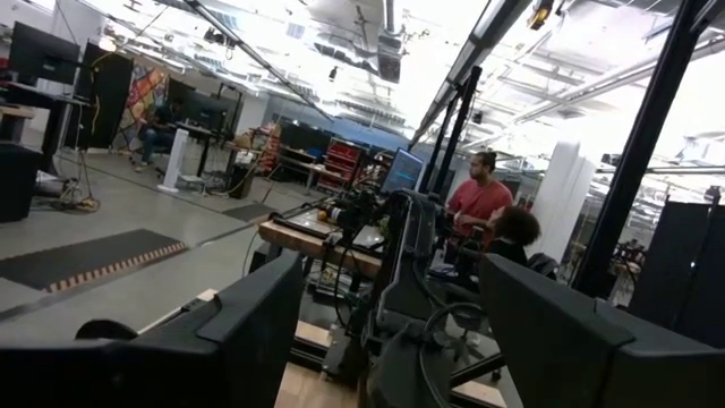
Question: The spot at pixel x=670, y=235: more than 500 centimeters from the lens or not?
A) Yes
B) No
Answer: B

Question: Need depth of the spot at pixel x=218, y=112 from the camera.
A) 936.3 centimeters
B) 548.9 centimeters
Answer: B

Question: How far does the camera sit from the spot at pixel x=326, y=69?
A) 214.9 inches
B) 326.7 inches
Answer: A

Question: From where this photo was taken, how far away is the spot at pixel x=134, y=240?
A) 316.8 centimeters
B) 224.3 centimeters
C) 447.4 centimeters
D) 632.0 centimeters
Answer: A

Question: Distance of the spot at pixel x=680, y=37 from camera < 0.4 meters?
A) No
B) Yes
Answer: A

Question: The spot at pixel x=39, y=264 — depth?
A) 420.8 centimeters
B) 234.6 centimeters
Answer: B

